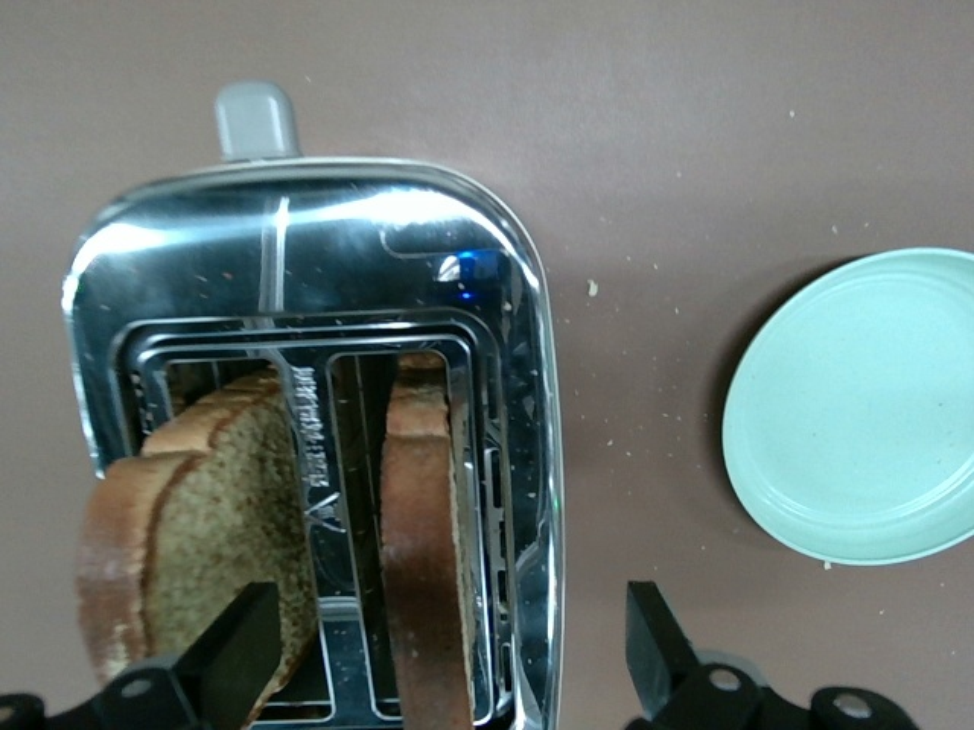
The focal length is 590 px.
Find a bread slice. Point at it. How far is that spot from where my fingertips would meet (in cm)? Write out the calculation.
Where the fingertips would meet: pixel (454, 594), depth: about 16.4 cm
Bread slice: pixel (417, 549), depth: about 15.0 cm
Forward = object depth - fingertip depth = 15.0 - 16.4 = -1.4 cm
Right of the fingertips: about -0.9 cm
Down from the fingertips: about -1.7 cm
Straight-line distance = sqrt(forward^2 + right^2 + down^2) = sqrt((-1.4)^2 + (-0.9)^2 + (-1.7)^2) = 2.4 cm
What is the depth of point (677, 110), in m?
0.328
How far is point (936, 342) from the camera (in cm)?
35.2
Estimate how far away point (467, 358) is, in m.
0.180
